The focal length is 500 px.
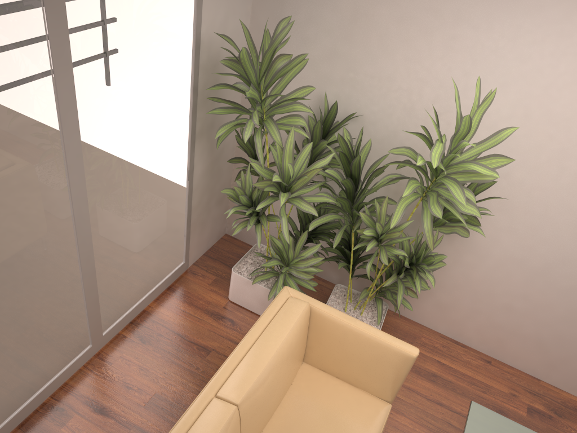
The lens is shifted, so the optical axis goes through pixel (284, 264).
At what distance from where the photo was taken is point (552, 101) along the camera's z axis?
9.12 feet

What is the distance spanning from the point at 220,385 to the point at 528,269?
2281mm

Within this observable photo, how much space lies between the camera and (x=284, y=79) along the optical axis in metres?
2.82

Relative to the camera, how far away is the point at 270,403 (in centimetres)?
259

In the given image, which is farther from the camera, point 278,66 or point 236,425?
point 278,66

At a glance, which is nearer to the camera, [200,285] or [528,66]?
[528,66]

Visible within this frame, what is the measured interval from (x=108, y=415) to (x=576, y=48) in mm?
3331

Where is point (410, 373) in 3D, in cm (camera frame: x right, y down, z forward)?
(92, 80, 366)

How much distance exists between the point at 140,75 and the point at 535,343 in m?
3.22

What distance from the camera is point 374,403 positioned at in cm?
291

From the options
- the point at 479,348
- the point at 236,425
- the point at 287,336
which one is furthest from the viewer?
the point at 479,348

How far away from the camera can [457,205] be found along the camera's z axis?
2522 millimetres

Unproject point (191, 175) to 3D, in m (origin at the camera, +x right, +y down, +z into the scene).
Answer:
(-0.65, -0.62, 3.47)

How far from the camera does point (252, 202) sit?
10.4 feet

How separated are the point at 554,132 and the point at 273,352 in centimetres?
204

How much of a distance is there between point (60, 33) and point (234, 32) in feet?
4.77

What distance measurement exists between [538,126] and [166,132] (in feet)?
7.16

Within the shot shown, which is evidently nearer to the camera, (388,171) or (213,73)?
(213,73)

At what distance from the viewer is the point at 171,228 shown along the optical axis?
3531mm

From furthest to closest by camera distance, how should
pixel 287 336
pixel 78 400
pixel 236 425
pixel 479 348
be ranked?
pixel 479 348, pixel 78 400, pixel 287 336, pixel 236 425

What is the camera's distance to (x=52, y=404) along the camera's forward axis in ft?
9.88

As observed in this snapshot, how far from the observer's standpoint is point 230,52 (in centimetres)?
278

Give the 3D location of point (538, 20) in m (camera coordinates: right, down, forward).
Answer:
(1.33, -1.28, 2.61)
